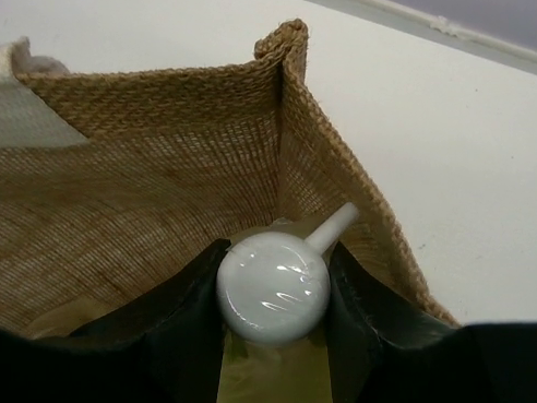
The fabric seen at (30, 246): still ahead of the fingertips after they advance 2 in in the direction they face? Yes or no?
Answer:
no
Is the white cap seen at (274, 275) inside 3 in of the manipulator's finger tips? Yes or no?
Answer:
yes
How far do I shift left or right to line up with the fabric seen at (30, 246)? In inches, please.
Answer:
left: 4.8
